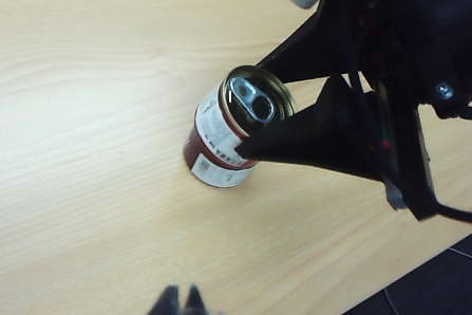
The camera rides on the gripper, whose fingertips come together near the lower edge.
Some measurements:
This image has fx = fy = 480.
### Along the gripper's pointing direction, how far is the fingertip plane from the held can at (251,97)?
20.4 cm

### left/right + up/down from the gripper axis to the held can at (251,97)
2.2 cm right, then 5.8 cm down

